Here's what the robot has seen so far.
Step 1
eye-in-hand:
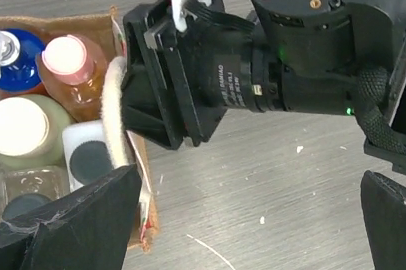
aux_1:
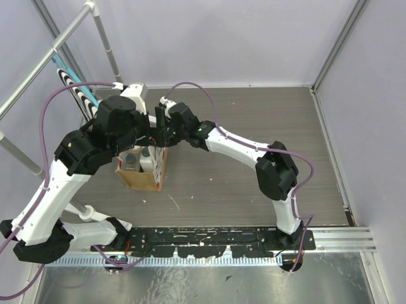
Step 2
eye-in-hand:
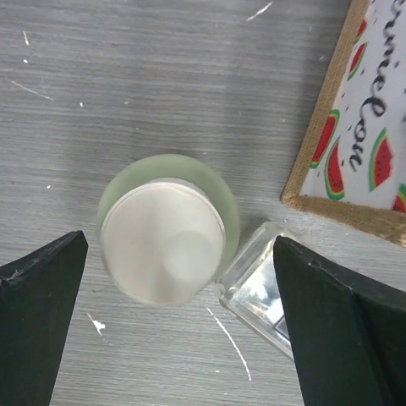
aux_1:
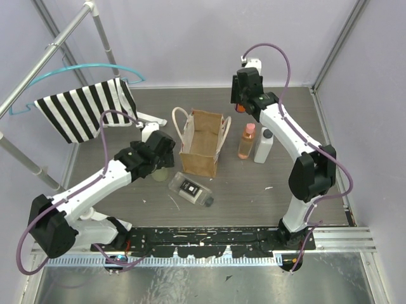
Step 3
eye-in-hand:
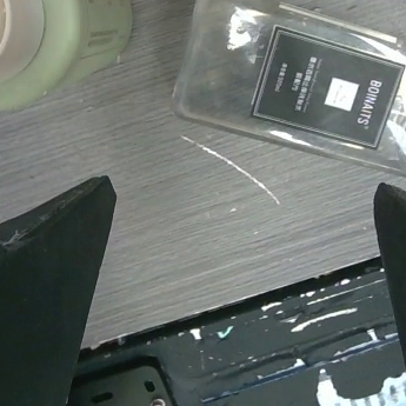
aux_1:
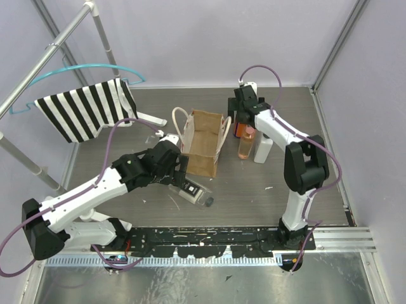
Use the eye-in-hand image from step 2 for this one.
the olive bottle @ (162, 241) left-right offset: left 0.005m
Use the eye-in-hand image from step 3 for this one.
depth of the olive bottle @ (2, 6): 0.126m
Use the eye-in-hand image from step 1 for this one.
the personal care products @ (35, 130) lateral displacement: left 0.175m
